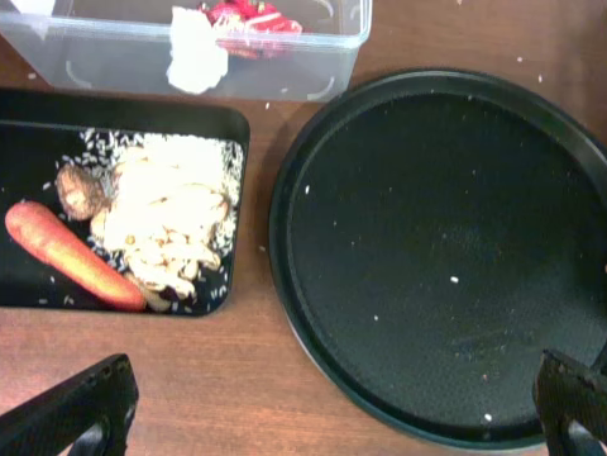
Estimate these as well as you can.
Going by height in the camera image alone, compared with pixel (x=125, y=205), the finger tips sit lower.
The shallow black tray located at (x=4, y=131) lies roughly 43.4 cm from the fingertips.
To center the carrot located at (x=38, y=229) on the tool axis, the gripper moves 23.3 cm left and 6.8 cm down.
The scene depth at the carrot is 31.6 cm.
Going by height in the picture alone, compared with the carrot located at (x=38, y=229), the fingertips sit lower.
